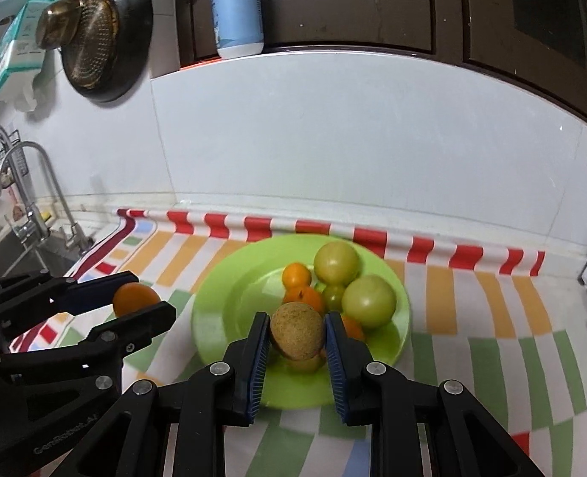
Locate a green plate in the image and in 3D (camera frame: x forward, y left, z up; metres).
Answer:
(226, 297), at (0.268, 0.072, -0.062)

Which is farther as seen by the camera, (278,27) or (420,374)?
(278,27)

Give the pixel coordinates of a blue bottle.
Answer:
(237,8)

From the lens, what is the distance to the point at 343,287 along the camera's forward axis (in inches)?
10.03

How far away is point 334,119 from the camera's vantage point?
265 millimetres

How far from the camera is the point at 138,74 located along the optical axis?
0.265 meters

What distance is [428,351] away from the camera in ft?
0.691

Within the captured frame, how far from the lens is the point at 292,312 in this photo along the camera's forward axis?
4.20 inches

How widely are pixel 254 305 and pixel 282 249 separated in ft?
0.278

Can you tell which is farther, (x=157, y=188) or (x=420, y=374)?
(x=157, y=188)

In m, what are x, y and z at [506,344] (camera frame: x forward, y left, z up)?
(0.195, -0.232, -0.113)

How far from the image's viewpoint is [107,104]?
30.8cm

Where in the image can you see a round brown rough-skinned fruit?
[296, 331]

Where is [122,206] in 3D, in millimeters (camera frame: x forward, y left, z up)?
(417, 323, 64)

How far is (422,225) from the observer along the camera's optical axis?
0.304 meters

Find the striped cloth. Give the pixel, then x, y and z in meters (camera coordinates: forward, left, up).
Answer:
(484, 339), at (0.207, -0.204, -0.105)

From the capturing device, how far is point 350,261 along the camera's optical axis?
10.23 inches

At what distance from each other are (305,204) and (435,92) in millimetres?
213

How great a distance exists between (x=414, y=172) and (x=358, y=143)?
0.242 ft

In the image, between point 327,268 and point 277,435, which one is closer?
point 277,435

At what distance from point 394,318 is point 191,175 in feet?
1.063
